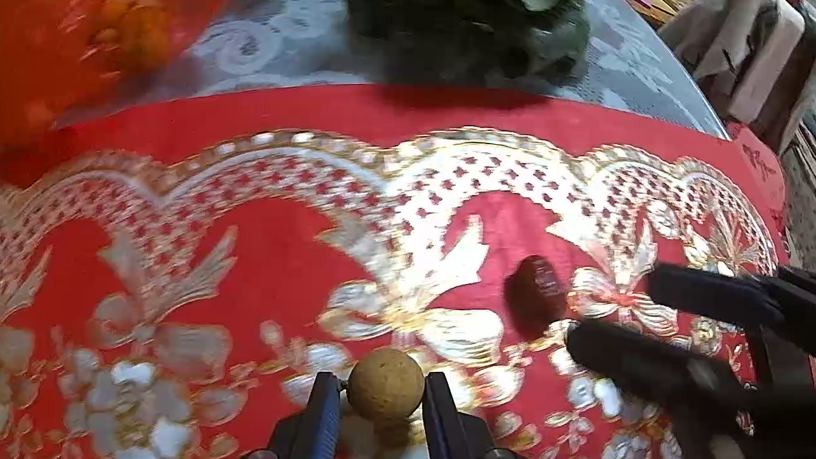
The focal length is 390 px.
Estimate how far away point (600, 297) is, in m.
0.162
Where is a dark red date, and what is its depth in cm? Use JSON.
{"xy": [538, 290], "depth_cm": 14.5}
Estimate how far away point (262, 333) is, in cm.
14.4
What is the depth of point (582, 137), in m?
0.201
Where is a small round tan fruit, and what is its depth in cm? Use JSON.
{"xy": [386, 384], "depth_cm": 10.7}
